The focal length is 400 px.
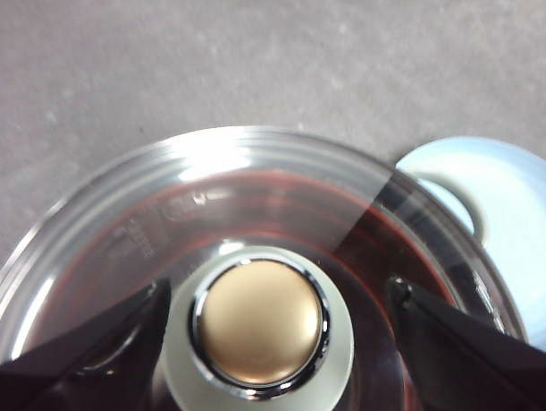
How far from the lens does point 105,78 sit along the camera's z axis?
0.42 metres

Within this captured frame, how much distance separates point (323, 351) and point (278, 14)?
0.45m

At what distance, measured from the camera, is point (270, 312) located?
0.421 feet

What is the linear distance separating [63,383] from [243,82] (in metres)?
0.39

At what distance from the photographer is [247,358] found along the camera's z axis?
0.399 ft

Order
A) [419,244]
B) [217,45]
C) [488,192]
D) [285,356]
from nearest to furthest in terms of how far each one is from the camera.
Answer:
[285,356] < [419,244] < [488,192] < [217,45]

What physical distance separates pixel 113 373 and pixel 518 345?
90 mm

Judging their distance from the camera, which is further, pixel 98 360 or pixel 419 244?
pixel 419 244

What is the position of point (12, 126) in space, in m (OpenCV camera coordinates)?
(-0.248, -0.075, 0.392)

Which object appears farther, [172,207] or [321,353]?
[172,207]

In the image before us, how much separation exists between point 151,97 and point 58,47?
0.416ft

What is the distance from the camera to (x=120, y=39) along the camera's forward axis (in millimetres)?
451

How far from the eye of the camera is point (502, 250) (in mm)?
346

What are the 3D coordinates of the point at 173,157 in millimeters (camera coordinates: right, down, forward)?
(-54, -26, 221)

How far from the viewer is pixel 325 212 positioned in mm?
241

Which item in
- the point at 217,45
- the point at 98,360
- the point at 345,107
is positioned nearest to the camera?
the point at 98,360

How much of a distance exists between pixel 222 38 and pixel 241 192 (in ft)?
0.95

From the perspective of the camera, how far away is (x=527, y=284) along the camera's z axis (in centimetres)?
33.2

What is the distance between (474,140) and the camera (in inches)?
15.02

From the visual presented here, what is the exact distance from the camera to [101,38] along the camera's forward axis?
0.45 meters

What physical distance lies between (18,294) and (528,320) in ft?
1.14

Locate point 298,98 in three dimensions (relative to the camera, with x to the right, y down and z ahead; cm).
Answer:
(2.7, -11.1, 42.1)
